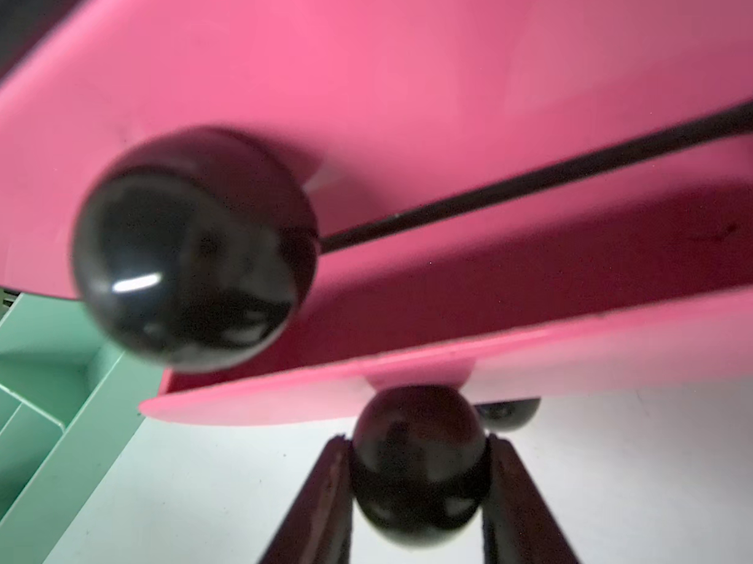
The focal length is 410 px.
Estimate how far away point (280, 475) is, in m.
0.221
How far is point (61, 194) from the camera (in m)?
0.064
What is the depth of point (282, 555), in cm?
6.4
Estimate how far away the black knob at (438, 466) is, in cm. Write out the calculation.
True size ~ 2.8 cm
Edges: (351, 466), (487, 466)
Size in pixels = 487 - 351 = 136 px
Distance from the camera = focal length * true size / size in pixels = 410 * 2.8 / 136 = 8.4 cm
